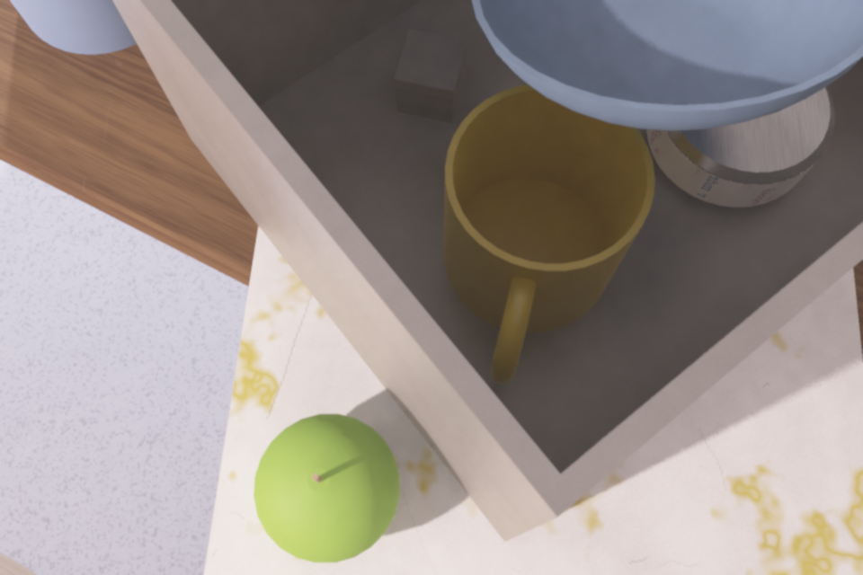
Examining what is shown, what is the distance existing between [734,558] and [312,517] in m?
0.189

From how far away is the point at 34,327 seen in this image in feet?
4.429

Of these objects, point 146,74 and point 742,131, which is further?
point 146,74

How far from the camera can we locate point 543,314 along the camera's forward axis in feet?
1.211

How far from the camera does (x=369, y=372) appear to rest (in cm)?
39.3

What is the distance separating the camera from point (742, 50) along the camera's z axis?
34.2 centimetres

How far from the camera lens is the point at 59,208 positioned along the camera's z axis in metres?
1.420

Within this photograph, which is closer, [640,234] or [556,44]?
[556,44]

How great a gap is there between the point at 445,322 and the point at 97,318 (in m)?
1.107

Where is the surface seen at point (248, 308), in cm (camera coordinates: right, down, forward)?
(-9.0, 1.0, 40.4)

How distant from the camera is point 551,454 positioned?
377 millimetres

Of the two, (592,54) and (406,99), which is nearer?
(592,54)

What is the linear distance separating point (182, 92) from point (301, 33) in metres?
0.107

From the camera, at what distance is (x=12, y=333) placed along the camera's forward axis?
1.347 m

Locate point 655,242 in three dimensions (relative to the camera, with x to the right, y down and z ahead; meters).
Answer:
(0.112, -0.023, 0.412)

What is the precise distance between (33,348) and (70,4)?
1061 millimetres

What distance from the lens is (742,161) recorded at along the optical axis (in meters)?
0.387
